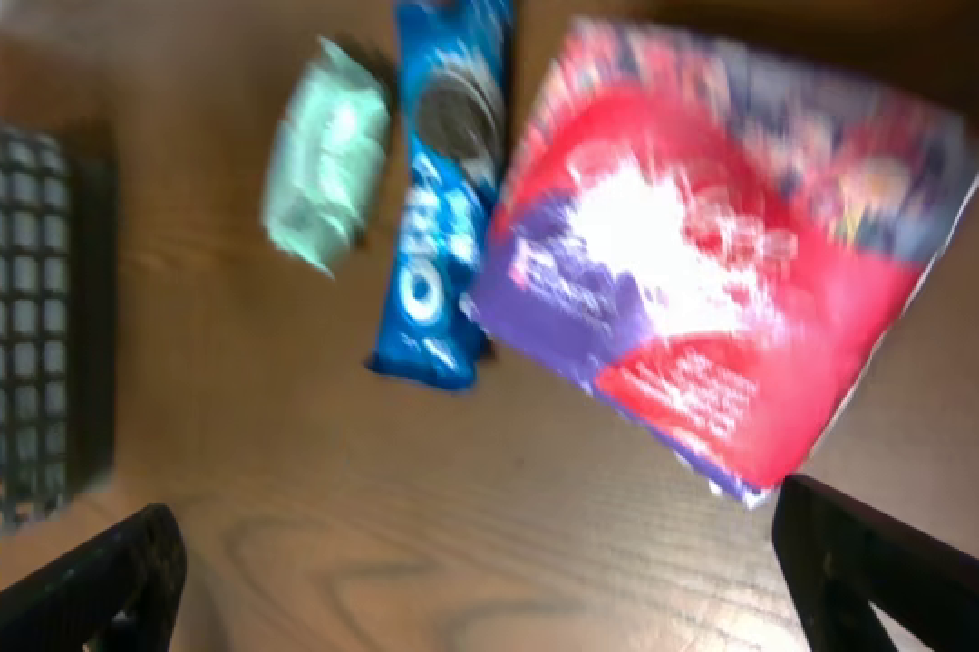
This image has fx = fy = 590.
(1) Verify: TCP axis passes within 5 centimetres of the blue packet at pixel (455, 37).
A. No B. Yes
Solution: A
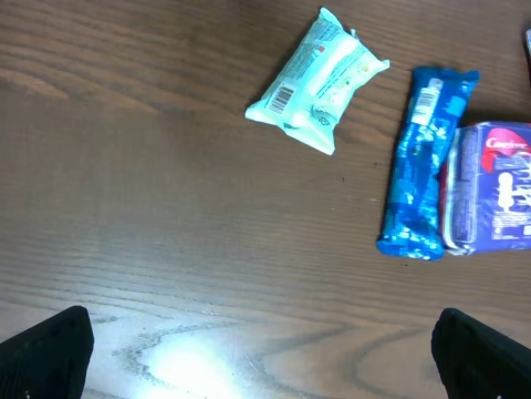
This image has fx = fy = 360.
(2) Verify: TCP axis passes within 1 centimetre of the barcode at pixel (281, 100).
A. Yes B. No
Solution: B
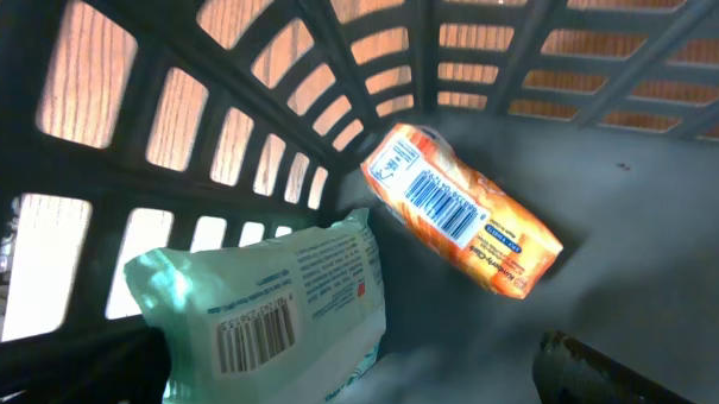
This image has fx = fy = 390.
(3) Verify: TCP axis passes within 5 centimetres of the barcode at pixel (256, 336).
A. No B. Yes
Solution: B
